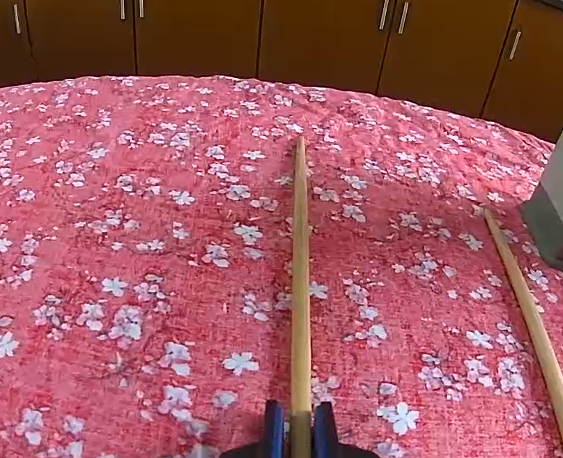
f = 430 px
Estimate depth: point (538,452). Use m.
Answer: Depth: 0.117 metres.
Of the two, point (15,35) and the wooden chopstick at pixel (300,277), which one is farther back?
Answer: Point (15,35).
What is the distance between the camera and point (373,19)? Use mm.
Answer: Point (373,19) sits about 1169 millimetres away.
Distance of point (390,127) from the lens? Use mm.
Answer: About 287 millimetres.
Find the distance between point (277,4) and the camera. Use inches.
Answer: Somewhere near 45.1 inches.
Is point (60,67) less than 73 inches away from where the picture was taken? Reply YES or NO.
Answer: YES
